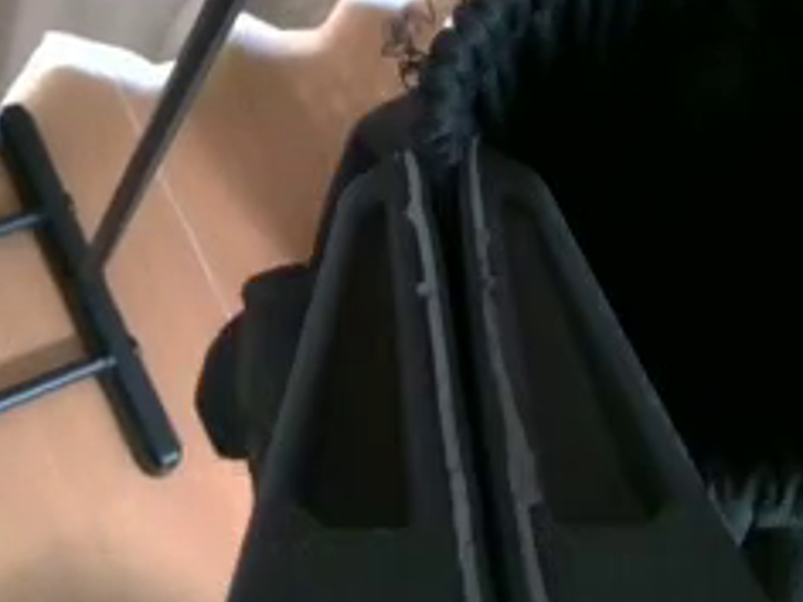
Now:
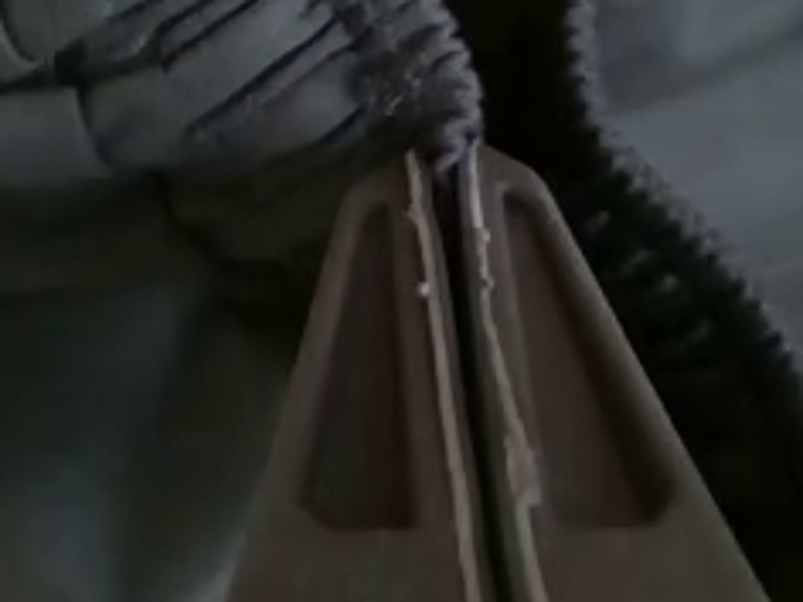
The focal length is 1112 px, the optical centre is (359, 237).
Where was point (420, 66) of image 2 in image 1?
moved
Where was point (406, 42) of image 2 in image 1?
moved
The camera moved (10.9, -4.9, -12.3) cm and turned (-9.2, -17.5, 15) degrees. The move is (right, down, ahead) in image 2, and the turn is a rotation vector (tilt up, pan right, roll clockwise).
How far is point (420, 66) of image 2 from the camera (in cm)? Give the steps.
In image 1: it moved, so can't triangulate
Depth ≈ 13.6 cm
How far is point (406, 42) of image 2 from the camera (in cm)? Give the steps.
In image 1: it moved, so can't triangulate
Depth ≈ 13.7 cm
